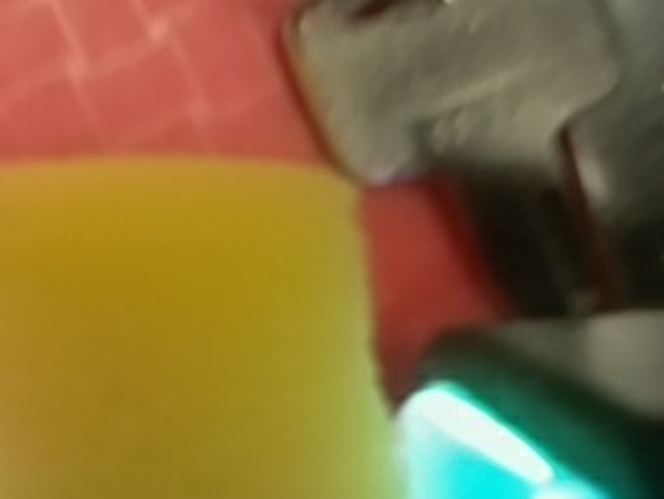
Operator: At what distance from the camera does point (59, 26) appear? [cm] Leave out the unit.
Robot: 7.4
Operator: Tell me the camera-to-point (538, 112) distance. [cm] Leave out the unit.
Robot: 8.3
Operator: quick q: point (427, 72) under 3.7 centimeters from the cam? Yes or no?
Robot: no
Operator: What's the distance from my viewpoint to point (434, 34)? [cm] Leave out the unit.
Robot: 8.0
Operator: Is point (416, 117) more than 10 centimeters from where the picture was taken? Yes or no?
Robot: no
